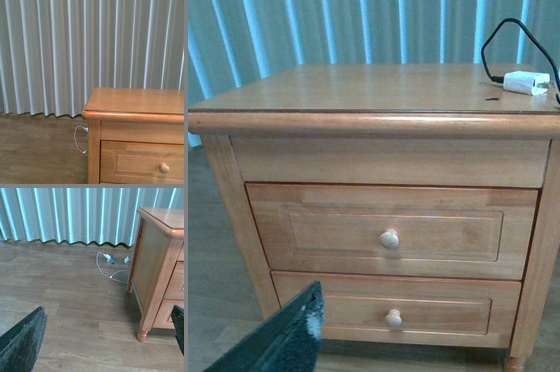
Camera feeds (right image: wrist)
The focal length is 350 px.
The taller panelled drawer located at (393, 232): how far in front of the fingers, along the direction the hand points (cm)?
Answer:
30.8 cm
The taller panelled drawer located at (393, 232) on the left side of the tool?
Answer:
Yes
